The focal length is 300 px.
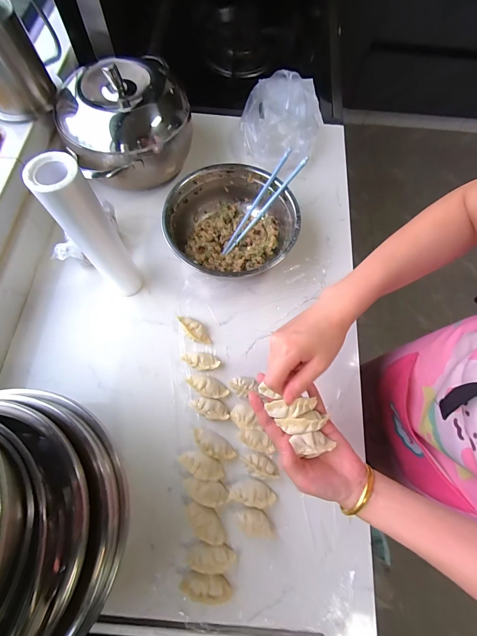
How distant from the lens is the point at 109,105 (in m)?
0.494

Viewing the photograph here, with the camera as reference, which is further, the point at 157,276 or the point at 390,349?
the point at 390,349

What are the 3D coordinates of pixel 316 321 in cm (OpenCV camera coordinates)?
(8.6, 0.4, 32.8)

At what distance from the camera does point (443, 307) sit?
4.588ft

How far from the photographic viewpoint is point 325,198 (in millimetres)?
619

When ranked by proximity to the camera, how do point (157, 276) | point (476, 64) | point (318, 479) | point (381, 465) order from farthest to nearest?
point (476, 64) → point (381, 465) → point (157, 276) → point (318, 479)

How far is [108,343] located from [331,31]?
195.0 cm

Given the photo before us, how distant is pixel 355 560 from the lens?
41.5cm

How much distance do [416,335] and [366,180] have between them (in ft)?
3.326

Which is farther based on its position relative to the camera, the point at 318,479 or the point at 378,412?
the point at 378,412

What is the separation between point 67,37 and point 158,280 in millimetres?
524

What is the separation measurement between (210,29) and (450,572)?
44.81 inches

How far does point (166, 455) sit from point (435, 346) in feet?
1.644

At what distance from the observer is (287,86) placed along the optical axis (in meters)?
0.670

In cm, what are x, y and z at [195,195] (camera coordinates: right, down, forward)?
(-8.2, -23.2, 56.2)

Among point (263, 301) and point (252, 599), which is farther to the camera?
point (263, 301)

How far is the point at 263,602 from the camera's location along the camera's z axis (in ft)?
1.289

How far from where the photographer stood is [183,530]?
1.372 feet

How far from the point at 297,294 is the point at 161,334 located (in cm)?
25.6

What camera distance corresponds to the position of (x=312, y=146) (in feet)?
2.064

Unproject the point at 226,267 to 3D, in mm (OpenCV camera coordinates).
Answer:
(-23, -90, 535)

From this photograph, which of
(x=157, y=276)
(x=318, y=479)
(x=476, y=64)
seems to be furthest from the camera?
(x=476, y=64)

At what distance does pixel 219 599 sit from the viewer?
38.4cm
